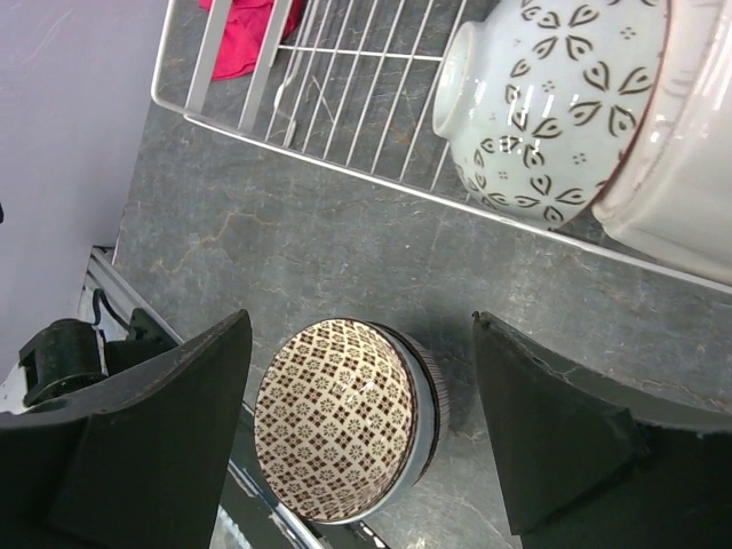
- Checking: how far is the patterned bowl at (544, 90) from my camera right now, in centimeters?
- 16.1 cm
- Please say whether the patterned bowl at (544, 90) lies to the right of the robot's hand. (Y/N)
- Y
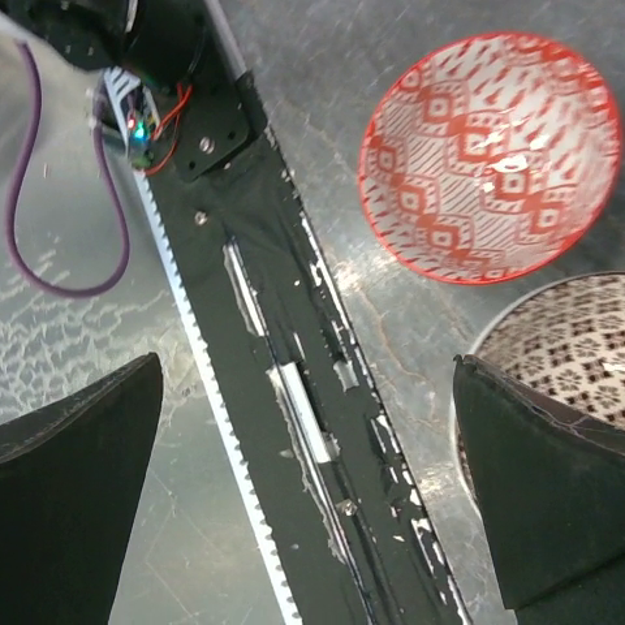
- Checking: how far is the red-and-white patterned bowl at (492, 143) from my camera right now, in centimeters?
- 27.6 cm
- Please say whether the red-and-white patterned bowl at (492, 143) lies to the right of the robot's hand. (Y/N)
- Y
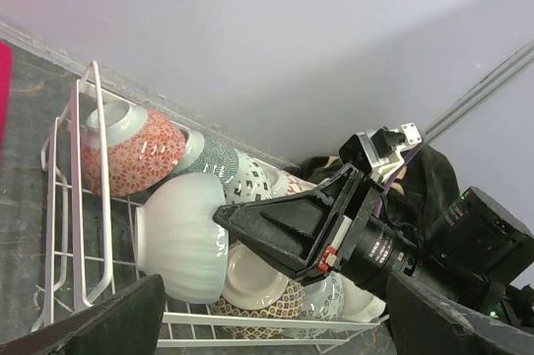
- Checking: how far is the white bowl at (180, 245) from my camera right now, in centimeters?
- 29.5 cm
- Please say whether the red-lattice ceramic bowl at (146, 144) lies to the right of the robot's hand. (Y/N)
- N
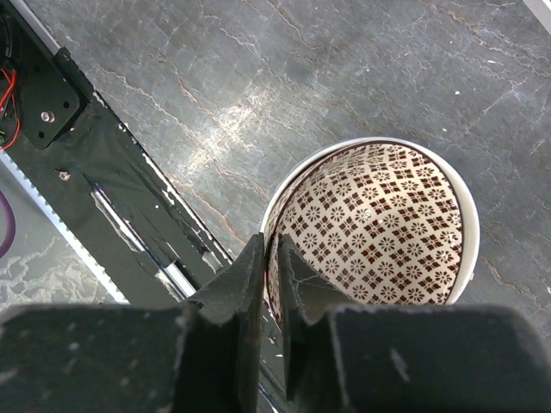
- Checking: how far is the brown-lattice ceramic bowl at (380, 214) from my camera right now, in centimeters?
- 19.7 cm
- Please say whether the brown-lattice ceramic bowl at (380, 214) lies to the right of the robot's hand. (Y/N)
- Y
